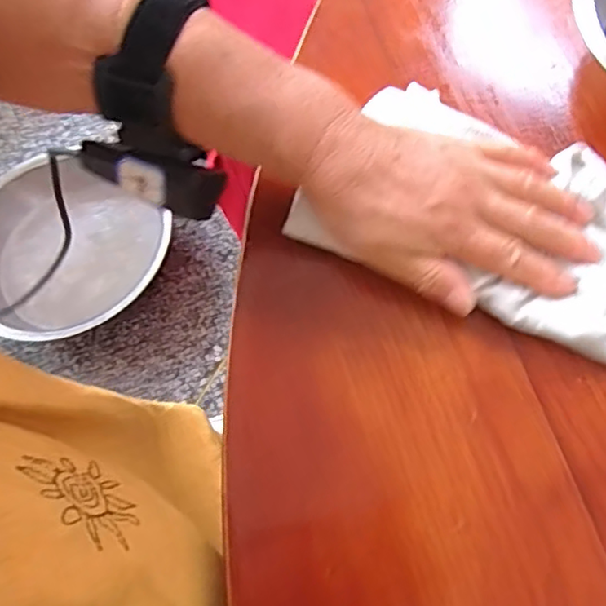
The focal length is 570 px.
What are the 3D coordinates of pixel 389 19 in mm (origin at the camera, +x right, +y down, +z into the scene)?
(62, -197, 379)

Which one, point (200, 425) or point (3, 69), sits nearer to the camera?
point (3, 69)

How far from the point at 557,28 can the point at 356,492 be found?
0.326 m

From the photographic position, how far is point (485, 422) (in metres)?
0.285

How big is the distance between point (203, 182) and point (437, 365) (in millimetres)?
157

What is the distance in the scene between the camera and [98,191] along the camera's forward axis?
124.5 centimetres

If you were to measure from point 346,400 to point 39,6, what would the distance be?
0.223 meters

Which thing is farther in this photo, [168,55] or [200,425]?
[200,425]

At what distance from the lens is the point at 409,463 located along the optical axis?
0.283 metres

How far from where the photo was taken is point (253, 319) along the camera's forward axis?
32.7cm

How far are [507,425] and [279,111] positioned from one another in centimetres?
19.3

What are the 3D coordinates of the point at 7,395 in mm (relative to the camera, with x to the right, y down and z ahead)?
(-112, 35, 263)

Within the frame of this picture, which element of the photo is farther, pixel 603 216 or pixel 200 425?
pixel 200 425

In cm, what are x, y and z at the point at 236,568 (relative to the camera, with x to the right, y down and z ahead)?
(-2.6, 12.3, 29.0)

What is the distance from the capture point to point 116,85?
0.909 ft

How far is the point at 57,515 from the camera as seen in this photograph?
8.66 inches

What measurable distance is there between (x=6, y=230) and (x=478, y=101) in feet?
3.620

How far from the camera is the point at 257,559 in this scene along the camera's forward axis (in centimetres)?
28.9

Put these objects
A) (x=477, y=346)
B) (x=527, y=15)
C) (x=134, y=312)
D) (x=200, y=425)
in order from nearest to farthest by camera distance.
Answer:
(x=477, y=346), (x=527, y=15), (x=200, y=425), (x=134, y=312)

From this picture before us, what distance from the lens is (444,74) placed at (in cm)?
35.7

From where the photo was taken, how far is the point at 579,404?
27.8 centimetres

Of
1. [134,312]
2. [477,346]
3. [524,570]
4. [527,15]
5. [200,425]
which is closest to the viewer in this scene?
[524,570]

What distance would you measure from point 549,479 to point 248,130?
0.737 ft
